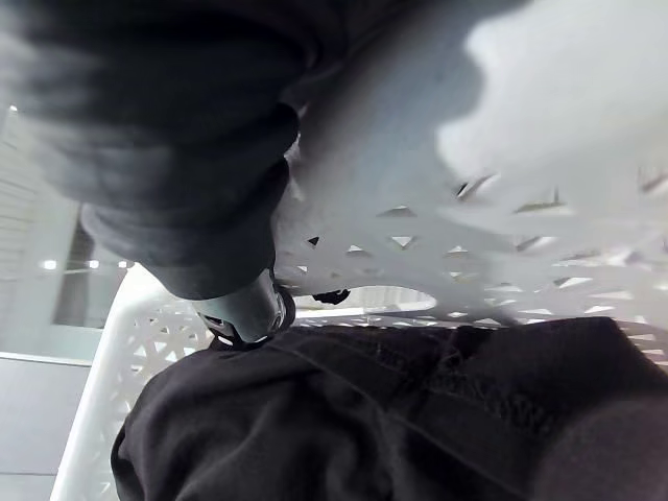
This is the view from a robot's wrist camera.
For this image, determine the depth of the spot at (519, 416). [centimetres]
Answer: Depth: 8.2cm.
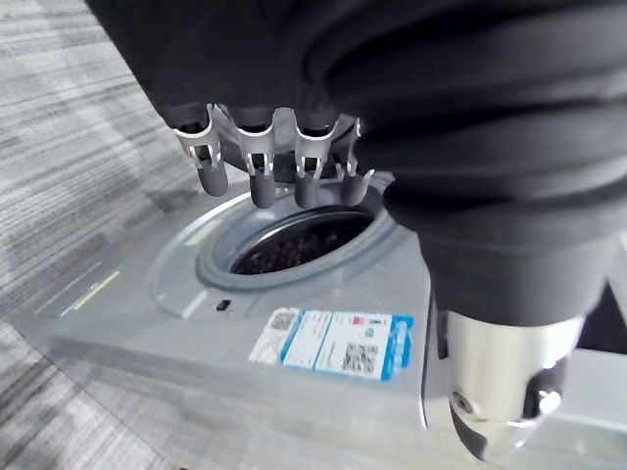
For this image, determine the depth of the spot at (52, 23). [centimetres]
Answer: Depth: 55.2cm.
